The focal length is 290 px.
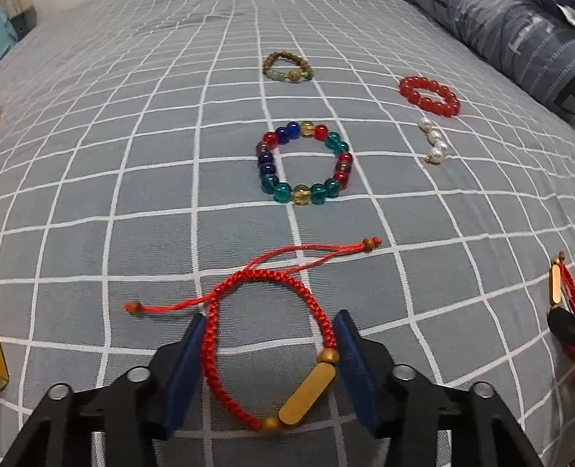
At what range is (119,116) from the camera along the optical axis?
0.197m

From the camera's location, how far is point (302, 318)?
11.5cm

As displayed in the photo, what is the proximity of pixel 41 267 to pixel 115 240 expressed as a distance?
0.173ft

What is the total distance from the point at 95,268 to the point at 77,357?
0.152 feet

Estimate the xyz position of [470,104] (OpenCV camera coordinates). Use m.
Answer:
(0.222, -0.158, 0.267)

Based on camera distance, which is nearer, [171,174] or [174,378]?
[174,378]

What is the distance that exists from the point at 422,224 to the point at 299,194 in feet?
0.238

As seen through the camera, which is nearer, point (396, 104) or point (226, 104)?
point (226, 104)

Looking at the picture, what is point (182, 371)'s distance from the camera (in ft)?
0.250

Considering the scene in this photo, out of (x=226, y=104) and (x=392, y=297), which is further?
(x=226, y=104)

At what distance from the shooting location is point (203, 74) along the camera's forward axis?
245mm

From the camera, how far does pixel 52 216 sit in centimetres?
13.5

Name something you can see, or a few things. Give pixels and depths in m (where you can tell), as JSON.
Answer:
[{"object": "short pearl string", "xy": [434, 141]}, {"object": "grey checked bed", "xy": [133, 179], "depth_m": 0.154}, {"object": "red bead bracelet", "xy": [430, 94]}, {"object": "multicoloured glass-bead bracelet", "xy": [302, 163]}, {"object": "folded blue quilt", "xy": [527, 27]}, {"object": "brown bead bracelet", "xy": [286, 66]}]

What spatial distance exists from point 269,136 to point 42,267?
16.0cm

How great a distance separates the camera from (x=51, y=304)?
0.106m

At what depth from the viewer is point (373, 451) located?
8.2cm

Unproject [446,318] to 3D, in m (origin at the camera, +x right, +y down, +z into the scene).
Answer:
(0.077, 0.039, 0.117)

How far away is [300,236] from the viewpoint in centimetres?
13.9
